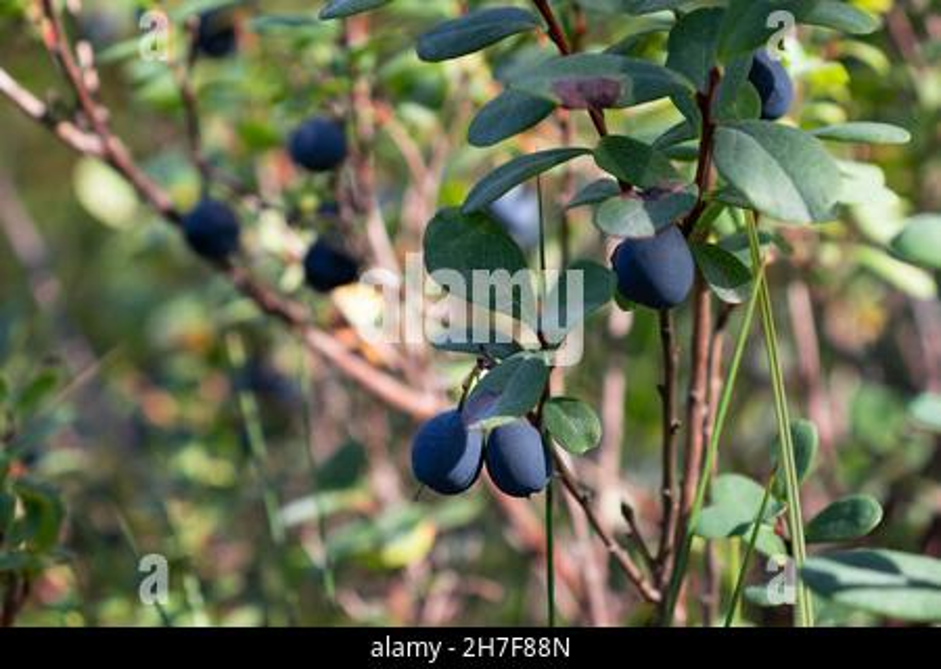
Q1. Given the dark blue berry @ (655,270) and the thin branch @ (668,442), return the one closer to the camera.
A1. the dark blue berry

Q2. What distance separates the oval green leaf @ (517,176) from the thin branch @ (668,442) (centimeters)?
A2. 6.1 centimeters

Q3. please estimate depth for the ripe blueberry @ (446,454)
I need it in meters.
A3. 0.292 meters

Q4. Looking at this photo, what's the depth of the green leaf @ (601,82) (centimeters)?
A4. 27.2 centimeters

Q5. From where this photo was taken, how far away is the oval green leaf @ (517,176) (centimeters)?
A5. 28.4 centimeters

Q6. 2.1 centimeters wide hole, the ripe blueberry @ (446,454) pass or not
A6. yep

